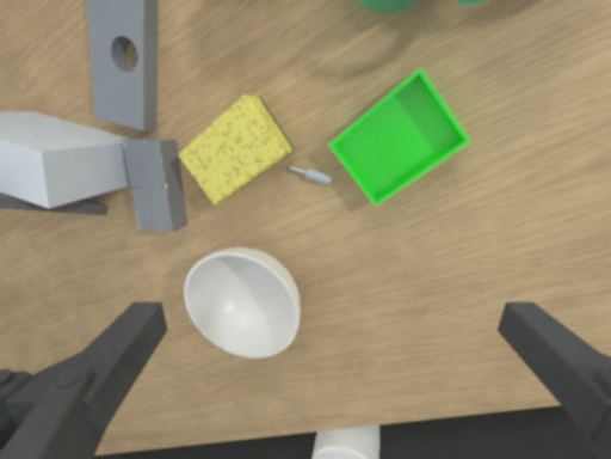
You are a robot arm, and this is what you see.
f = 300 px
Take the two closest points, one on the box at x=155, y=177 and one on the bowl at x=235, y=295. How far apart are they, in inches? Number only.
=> 1.9
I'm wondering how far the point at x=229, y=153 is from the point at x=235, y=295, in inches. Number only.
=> 6.8
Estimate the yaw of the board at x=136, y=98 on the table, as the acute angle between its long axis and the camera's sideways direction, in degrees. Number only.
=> 78
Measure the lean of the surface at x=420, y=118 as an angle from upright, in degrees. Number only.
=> 90
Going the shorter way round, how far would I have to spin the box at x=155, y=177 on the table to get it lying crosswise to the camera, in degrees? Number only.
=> 89
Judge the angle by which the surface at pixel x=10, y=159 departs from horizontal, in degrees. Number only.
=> 0
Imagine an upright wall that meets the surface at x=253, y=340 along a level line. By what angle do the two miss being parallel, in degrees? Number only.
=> 20
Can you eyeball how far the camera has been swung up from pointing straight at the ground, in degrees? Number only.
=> 25
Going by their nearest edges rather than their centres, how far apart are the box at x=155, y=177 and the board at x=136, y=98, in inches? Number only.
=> 0.3
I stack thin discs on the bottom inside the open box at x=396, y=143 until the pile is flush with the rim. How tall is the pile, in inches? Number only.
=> 0.7
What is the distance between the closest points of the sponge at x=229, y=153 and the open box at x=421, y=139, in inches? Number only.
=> 1.4
